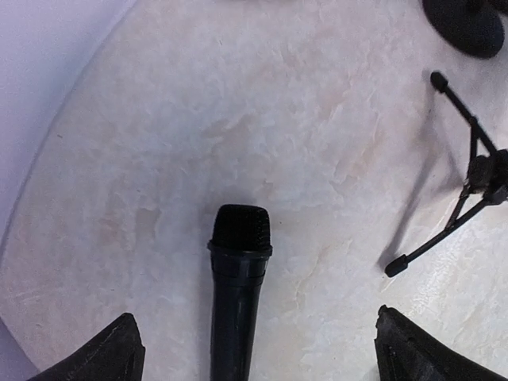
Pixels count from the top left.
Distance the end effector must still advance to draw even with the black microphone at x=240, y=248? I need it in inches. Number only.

4

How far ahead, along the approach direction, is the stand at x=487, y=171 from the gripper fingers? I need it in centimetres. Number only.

8

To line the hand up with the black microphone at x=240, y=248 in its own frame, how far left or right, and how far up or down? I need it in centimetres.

1 left, then 3 down

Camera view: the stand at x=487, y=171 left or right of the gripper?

right

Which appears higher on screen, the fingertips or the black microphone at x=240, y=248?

the black microphone at x=240, y=248

